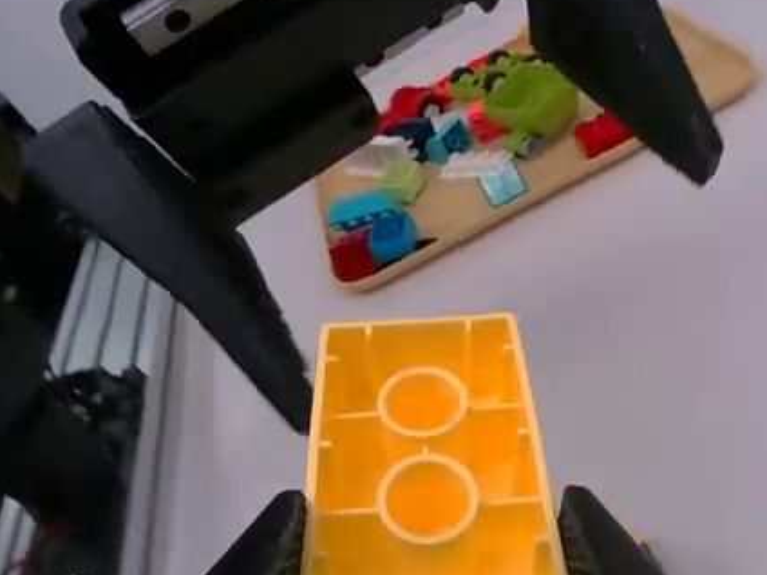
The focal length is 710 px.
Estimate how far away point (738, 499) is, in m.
0.34
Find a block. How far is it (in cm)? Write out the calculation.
Position in the image: (449, 498)
Opposite edges: (309, 478), (545, 465)
Apparent span = sqrt((545 - 309)**2 + (478 - 465)**2) = 236 px
True span ~ 3.1 cm
Depth = focal length * true span / apparent span = 710 * 3.1 / 236 = 9.3 cm
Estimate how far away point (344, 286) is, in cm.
57.1
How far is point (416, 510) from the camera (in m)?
0.10
